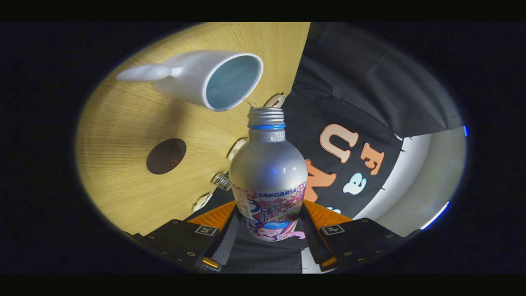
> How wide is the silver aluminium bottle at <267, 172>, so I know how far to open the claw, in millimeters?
About 53 mm across.
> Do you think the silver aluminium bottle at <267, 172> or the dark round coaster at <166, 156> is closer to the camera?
The silver aluminium bottle is closer to the camera.
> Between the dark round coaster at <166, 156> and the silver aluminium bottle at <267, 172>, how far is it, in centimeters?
Roughly 27.4 cm.
